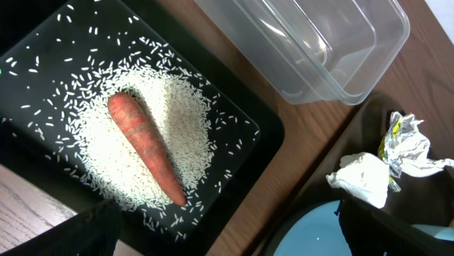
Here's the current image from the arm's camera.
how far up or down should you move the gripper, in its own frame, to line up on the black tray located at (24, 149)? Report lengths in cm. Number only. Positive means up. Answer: -3.7
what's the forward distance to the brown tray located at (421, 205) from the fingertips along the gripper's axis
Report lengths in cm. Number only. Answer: 21.3
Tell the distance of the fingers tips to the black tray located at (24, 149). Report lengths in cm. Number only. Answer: 21.8
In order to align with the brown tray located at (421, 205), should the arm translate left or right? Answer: right
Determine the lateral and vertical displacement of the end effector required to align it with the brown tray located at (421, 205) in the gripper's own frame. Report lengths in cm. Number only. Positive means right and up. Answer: 32.0, -20.9
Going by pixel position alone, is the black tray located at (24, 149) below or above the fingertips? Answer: above
